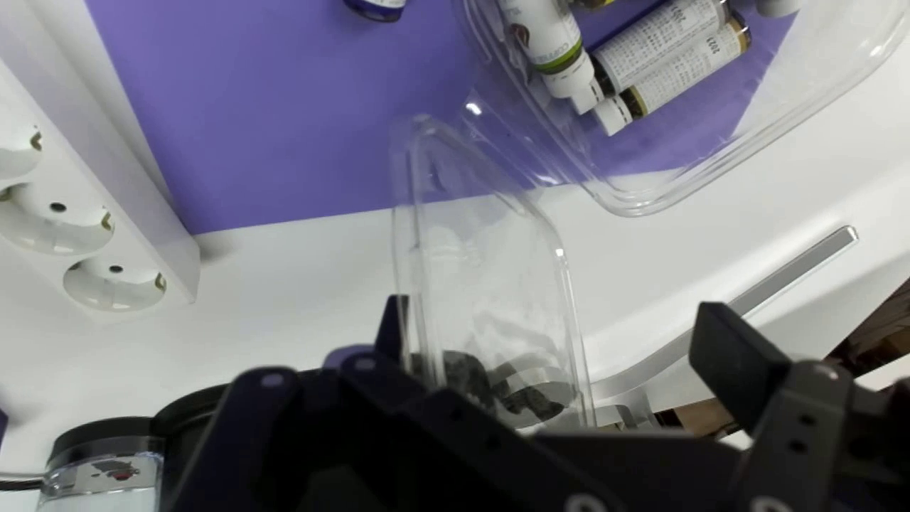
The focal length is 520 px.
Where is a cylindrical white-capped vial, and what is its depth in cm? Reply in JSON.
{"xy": [542, 25], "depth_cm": 21.1}
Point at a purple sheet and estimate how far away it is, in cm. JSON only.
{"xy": [273, 82], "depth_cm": 22.9}
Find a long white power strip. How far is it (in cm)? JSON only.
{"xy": [89, 222], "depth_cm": 22.6}
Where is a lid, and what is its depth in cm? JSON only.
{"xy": [611, 111], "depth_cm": 26.6}
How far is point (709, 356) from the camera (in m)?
0.15
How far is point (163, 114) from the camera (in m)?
0.23
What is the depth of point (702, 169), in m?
0.35
